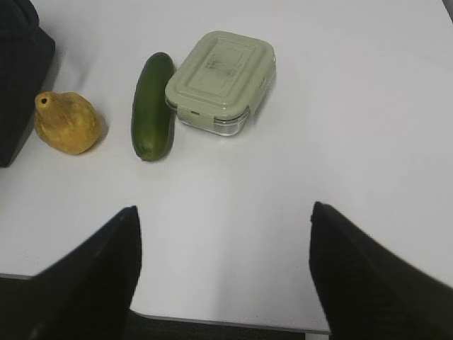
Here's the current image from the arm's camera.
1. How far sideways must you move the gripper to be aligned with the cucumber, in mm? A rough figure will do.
left by 79 millimetres
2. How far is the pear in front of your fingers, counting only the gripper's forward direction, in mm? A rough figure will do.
about 271 millimetres
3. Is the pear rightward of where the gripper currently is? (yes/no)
no
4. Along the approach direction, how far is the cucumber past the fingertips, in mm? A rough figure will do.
about 293 millimetres
